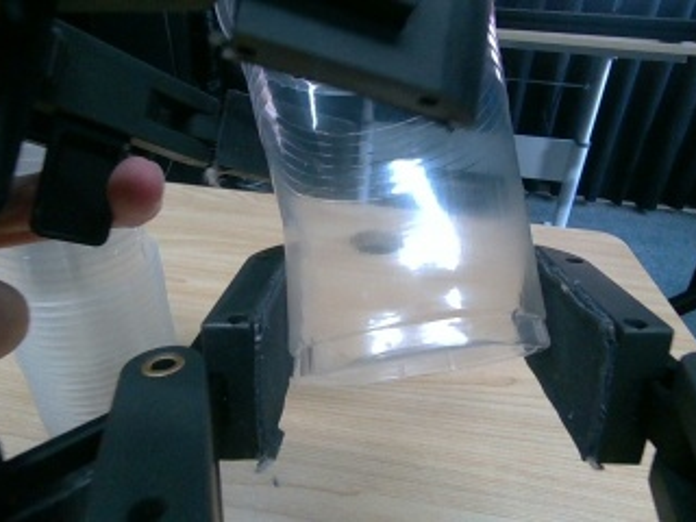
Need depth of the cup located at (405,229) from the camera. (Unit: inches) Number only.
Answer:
3.1
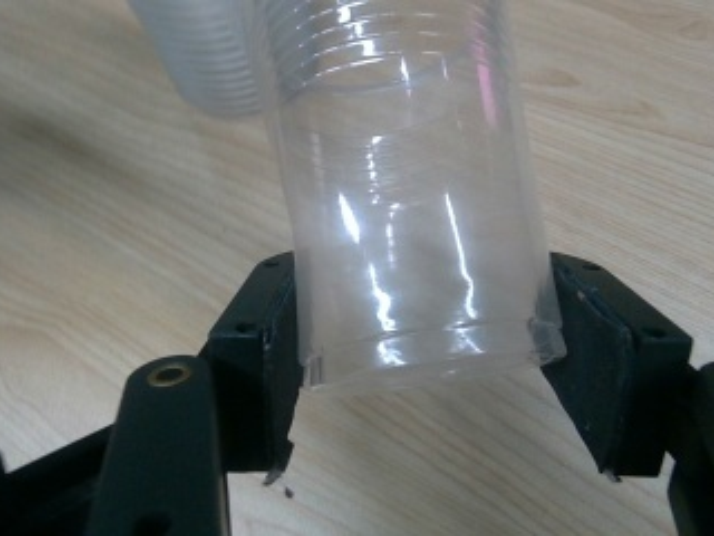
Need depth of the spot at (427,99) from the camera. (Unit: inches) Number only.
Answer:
3.2
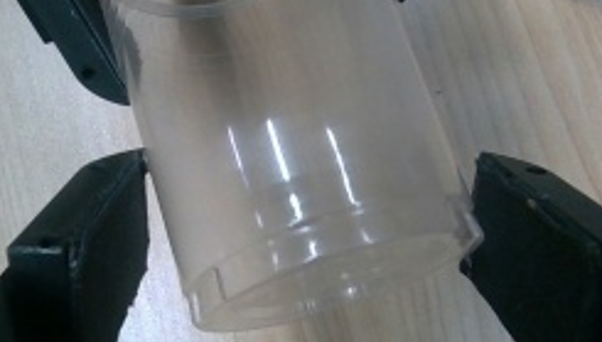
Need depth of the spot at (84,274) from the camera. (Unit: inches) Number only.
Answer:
2.7
